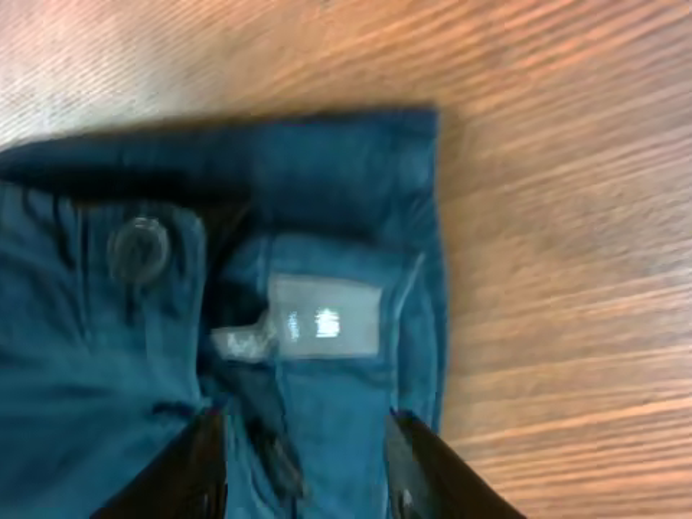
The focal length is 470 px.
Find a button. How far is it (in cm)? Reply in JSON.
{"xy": [136, 247], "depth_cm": 18.0}
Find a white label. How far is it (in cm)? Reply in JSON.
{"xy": [323, 320], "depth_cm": 16.7}
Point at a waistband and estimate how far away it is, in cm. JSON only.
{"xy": [335, 418], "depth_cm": 18.0}
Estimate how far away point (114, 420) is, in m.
0.215
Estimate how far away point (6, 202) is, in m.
0.198
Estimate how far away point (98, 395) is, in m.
0.210
